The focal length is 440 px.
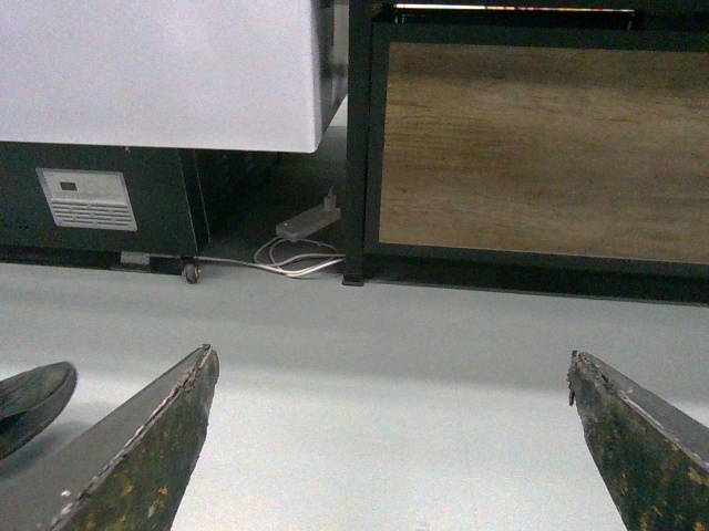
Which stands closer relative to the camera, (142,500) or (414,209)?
(142,500)

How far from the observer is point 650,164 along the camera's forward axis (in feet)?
2.653

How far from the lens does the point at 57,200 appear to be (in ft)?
3.199

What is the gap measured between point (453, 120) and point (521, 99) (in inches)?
4.71

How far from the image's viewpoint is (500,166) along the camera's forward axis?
32.95 inches

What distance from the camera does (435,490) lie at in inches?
24.83

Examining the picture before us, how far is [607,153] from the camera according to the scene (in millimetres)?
805

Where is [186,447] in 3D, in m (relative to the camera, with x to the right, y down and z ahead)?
(-0.032, 0.034, 0.084)

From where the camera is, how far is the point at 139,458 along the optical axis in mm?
69

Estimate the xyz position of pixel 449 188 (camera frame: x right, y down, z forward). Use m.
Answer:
(0.188, -0.161, 0.871)

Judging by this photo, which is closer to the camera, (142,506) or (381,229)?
(142,506)

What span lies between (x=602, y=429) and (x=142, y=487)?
8.5 cm

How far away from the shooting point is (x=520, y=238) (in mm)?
914

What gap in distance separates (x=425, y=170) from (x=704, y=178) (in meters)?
0.514

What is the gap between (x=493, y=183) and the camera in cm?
85.5

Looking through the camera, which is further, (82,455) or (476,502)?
(476,502)

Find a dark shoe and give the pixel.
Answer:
(28, 399)

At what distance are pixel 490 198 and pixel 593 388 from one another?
83.0cm
